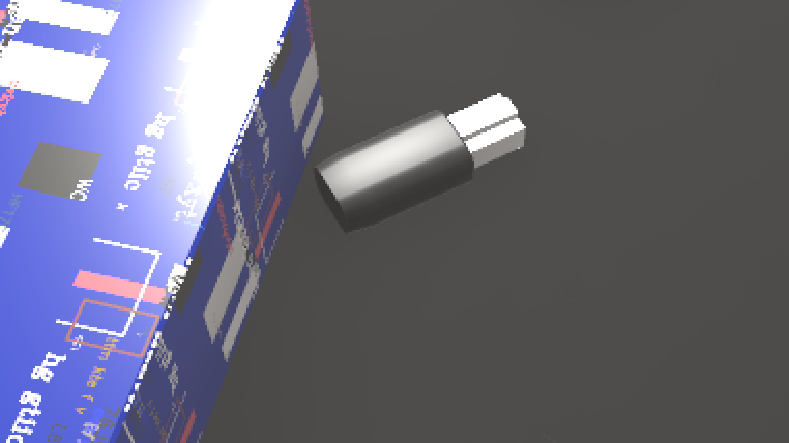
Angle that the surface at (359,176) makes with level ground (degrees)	2
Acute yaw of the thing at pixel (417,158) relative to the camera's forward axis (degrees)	65
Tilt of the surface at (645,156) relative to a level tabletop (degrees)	0
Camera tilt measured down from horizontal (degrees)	55
